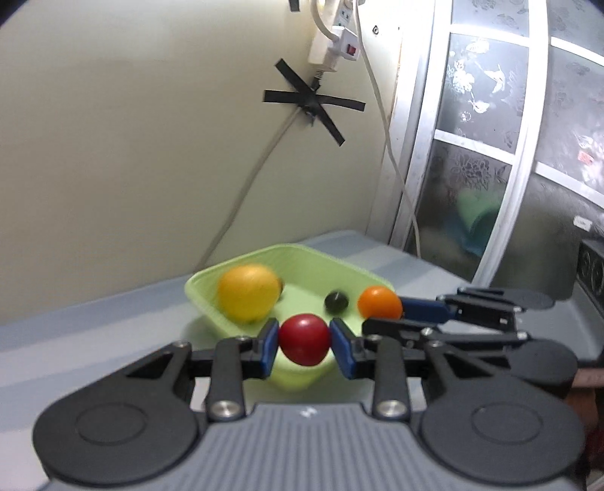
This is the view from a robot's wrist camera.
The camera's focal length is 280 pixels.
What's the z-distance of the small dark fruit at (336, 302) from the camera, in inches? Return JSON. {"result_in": 12.5}
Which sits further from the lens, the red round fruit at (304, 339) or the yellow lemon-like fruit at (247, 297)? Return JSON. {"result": "yellow lemon-like fruit"}
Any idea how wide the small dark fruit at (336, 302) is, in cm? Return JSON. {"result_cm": 3.1}
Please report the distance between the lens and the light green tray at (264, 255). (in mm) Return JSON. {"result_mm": 356}
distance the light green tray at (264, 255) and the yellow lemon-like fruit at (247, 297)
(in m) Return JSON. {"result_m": 0.096}
